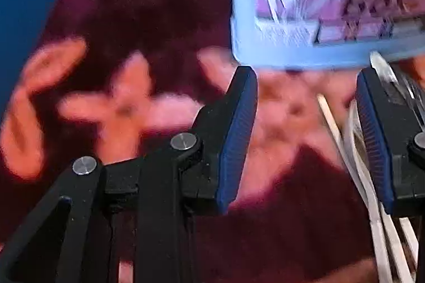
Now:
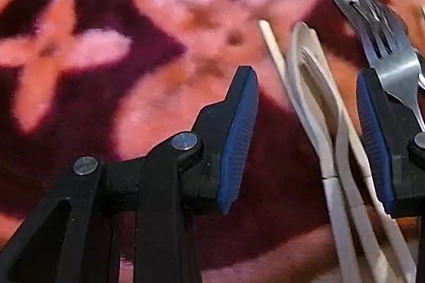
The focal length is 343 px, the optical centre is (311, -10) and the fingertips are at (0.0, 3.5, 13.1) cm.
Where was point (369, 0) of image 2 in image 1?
[405, 79]
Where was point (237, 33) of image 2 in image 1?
[298, 105]
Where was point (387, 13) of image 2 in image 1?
[420, 90]
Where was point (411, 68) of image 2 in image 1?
out of view
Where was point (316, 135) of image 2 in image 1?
[365, 190]
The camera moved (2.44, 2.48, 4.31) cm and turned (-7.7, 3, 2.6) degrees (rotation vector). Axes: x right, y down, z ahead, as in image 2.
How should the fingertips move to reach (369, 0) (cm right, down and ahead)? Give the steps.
Same point in image 1: (405, 79)
Lens distortion: too large to triangulate
Estimated depth ≈ 21.0 cm
Right of the camera = (x - centre x) × depth / focal length = (369 - 311) × 21.0 / 343 = 3.6 cm
Down from the camera = (y - centre y) × depth / focal length = (0 - (-10)) × 21.0 / 343 = 0.6 cm
Offset = (right, down, depth) - fingertips = (3.6, 0.6, 21.0) - (0.0, 3.5, 13.1) = (3.6, -2.9, 7.9) cm
Between the fingers? no
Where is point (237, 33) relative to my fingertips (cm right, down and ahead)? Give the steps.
Same point in image 1: (298, 105)
Lens distortion: small
With the camera's turn undone = (298, 105) rotated by (7.7, -3, -2.6) degrees = (285, 57)
Disparity in x = 285 - 237 = 48 px
Pixels from centre = 285 - 311 = -26 px
Depth = (focal length × move right - pixels from centre × move ahead) / disparity = (343 × 2.44 - (-26) × 4.31) / 48 = (836.92 - (-112.06)) / 48 = 948.98 / 48 = 19.8 cm
Right of the camera = (x - centre x) × depth / focal length = (237 - 311) × 19.8 / 343 = -4.3 cm
Down from the camera = (y - centre y) × depth / focal length = (33 - (-10)) × 19.8 / 343 = 2.5 cm
Offset = (right, down, depth) - fingertips = (-4.3, 2.5, 19.8) - (0.0, 3.5, 13.1) = (-4.3, -1.0, 6.7) cm
Between the fingers? no
